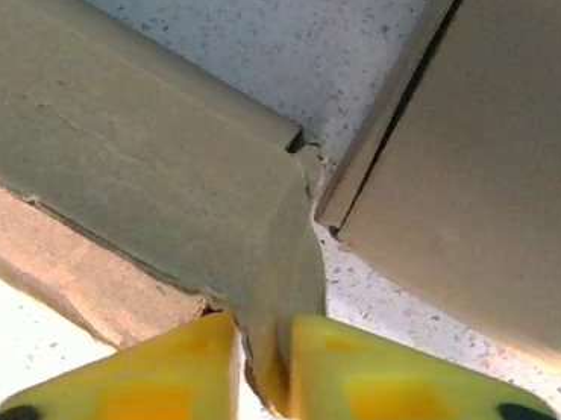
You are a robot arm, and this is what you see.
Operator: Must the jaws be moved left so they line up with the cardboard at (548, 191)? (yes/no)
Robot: no
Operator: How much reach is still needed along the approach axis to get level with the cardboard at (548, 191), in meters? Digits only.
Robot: 0.109
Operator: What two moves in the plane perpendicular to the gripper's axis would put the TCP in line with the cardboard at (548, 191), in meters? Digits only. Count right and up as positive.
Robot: 0.102, -0.042
